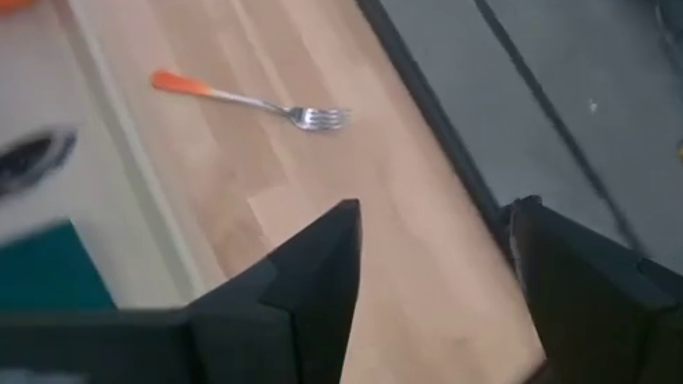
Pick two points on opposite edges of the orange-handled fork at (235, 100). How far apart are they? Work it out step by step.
Physical span ≈ 20.1 cm
Endpoints: (151, 82), (344, 124)
Span in pixels = sqrt((344 - 151)^2 + (124 - 82)^2) = 198 px
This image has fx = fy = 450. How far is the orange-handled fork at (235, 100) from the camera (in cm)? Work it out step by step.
Distance = focal length * physical span / span in pixels = 450 * 20.1 / 198 = 45.7 cm
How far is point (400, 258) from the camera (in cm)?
49.1
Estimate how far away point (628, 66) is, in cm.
244.9
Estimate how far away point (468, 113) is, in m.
1.822
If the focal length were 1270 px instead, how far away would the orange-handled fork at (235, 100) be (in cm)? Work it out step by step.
Distance = focal length * physical span / span in pixels = 1270 * 20.1 / 198 = 128.9 cm
